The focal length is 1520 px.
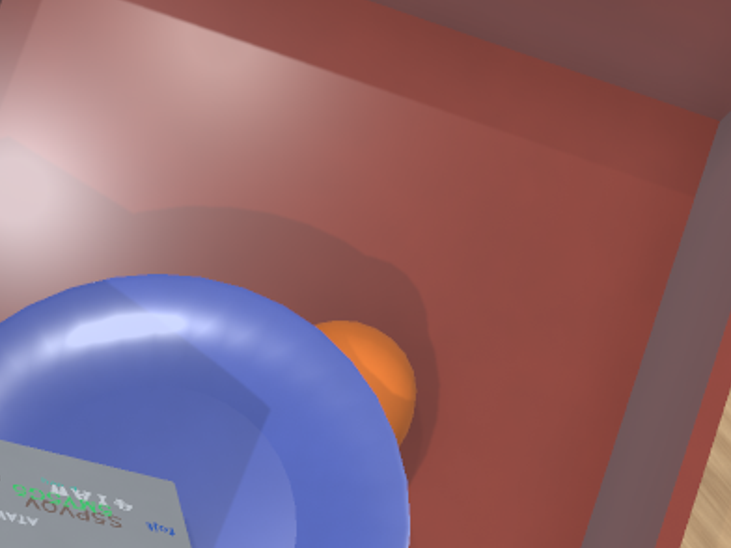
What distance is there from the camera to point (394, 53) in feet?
2.665

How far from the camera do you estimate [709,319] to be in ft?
2.178

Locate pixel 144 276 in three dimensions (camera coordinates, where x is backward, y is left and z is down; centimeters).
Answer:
(-73.4, 10.7, 0.1)

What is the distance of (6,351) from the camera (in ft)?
2.379

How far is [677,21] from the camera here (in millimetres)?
695

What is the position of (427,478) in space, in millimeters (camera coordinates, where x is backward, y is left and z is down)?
(-782, -32, 105)

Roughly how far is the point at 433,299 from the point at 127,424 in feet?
0.579

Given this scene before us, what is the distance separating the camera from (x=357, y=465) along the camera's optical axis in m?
0.694

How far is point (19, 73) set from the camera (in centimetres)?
80.5

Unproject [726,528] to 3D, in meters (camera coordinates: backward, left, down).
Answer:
(-0.785, -0.187, 0.132)

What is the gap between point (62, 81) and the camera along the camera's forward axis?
2.643 ft

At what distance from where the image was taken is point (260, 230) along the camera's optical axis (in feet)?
2.616

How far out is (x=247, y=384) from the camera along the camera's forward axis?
0.717m
